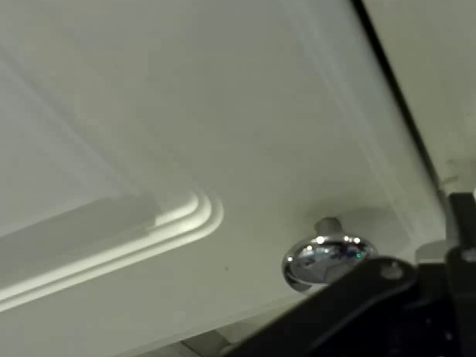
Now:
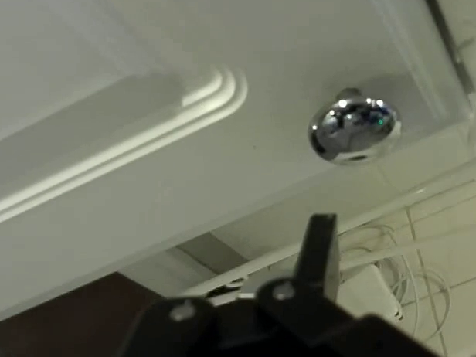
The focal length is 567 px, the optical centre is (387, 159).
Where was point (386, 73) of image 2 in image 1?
[367, 205]
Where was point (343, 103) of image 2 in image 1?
[321, 240]
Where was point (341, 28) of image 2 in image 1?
[324, 164]
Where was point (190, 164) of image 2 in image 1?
[159, 281]
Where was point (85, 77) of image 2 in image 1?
[57, 197]
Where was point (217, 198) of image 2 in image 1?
[185, 314]
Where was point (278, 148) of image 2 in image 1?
[252, 270]
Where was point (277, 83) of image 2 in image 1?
[255, 210]
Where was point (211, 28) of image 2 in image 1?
[191, 158]
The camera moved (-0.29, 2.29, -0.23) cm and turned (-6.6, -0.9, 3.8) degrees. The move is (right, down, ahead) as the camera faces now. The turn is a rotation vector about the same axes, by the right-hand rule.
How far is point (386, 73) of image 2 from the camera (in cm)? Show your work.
Same point in image 1: (367, 205)
Lens distortion: small
With the camera's turn undone = (367, 205) rotated by (6.6, 0.9, -3.8) degrees = (377, 141)
Shift in y = 141 − 73 = 68 px
Pixels from centre = 141 − 159 = -18 px
Depth = (focal length × move down − pixels from centre × move ahead) / shift = (567 × 2.29 − (-18) × (-0.23)) / 68 = (1298.43 − 4.14) / 68 = 1294.29 / 68 = 19.0 cm
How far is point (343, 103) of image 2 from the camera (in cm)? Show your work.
Same point in image 1: (321, 240)
Lens distortion: small
With the camera's turn undone = (321, 240) rotated by (6.6, 0.9, -3.8) degrees = (334, 178)
Shift in y = 178 − 103 = 75 px
Pixels from centre = 178 − 159 = 19 px
Depth = (focal length × move down − pixels from centre × move ahead) / shift = (567 × 2.29 − 19 × (-0.23)) / 75 = (1298.43 − (-4.37)) / 75 = 1302.8 / 75 = 17.4 cm
